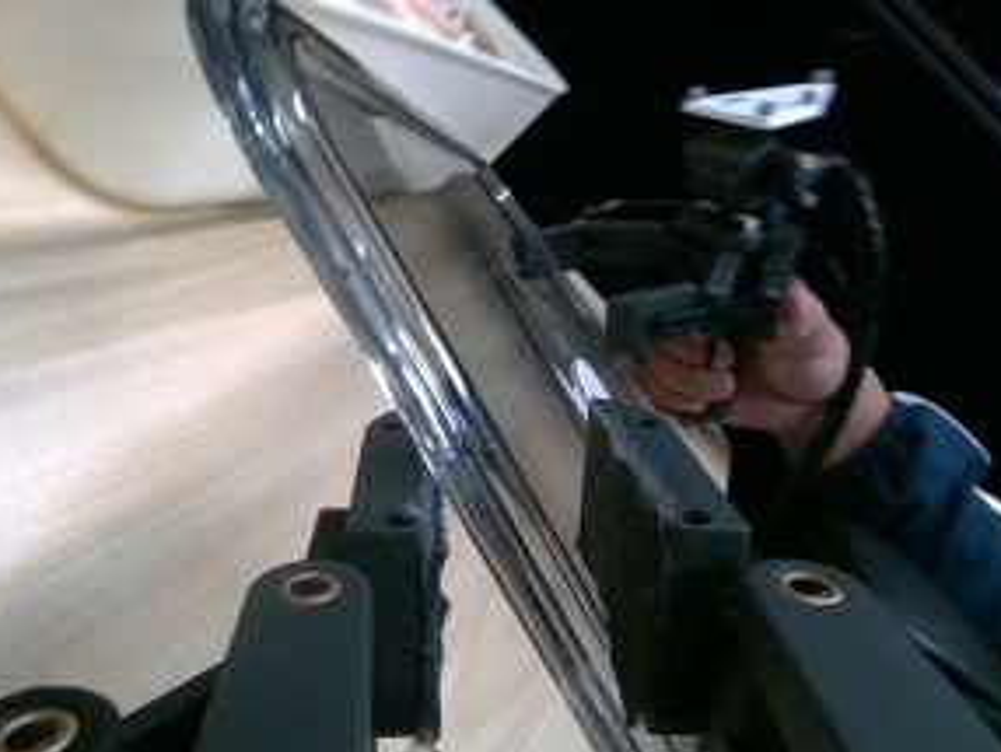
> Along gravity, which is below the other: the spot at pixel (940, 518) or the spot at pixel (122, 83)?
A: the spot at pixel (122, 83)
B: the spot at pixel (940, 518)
A
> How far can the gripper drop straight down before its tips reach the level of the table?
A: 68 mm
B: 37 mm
A
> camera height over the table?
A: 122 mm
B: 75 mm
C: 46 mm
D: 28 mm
A
